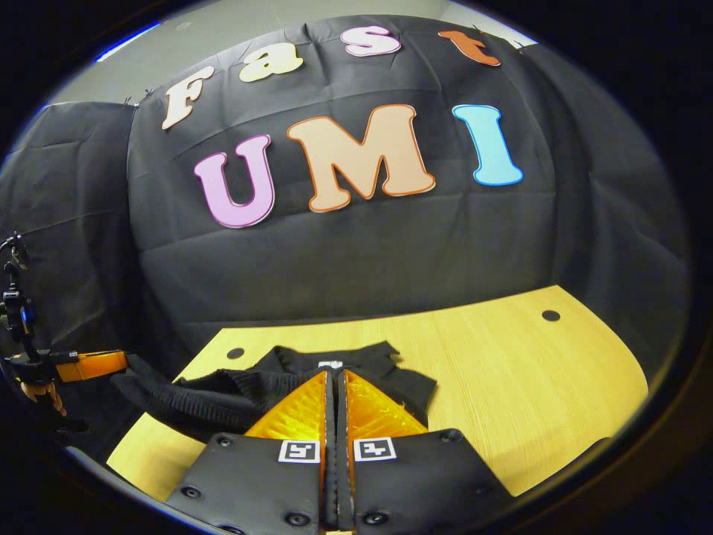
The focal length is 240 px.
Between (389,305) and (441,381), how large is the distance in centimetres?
35.8

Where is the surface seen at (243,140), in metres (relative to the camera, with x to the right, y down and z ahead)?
(-0.321, -0.447, 0.590)

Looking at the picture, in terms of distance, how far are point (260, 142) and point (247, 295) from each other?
559mm

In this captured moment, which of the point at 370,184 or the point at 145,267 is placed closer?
the point at 370,184

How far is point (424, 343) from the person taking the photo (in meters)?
0.501

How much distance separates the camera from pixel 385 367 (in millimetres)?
412

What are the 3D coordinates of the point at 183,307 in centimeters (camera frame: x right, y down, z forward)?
(-69.4, 16.9, 79.7)

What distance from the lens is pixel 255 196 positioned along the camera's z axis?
648mm

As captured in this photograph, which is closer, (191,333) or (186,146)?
(186,146)

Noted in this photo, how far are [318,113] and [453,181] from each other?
1.391 feet

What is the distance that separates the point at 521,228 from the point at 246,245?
83.6cm

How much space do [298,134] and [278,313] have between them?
63.5 cm

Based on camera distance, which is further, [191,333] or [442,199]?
[191,333]

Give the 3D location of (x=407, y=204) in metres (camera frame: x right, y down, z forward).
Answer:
(0.137, -0.191, 0.623)

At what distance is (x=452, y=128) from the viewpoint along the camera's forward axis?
0.537 m

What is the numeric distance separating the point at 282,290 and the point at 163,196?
614mm

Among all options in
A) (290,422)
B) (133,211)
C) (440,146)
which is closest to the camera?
(290,422)

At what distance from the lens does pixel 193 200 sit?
0.652 metres

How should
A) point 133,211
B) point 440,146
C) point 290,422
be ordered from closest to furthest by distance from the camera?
point 290,422 < point 440,146 < point 133,211

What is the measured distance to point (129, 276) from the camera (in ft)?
2.143

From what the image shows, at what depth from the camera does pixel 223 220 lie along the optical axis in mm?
675

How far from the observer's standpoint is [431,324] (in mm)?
576

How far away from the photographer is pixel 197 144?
0.585 metres
